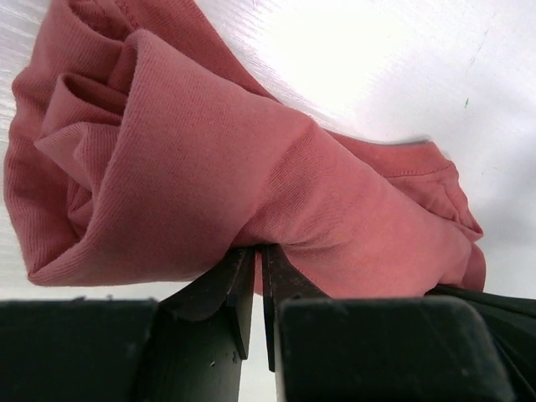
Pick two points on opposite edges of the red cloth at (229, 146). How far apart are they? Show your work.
Real size: about 20.6 cm
Edges: (9, 138), (442, 155)
Apparent size = sqrt((442 - 9)^2 + (155 - 138)^2) = 433 px
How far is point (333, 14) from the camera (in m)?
0.133
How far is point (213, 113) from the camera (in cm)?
10.1
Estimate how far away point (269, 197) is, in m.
0.126
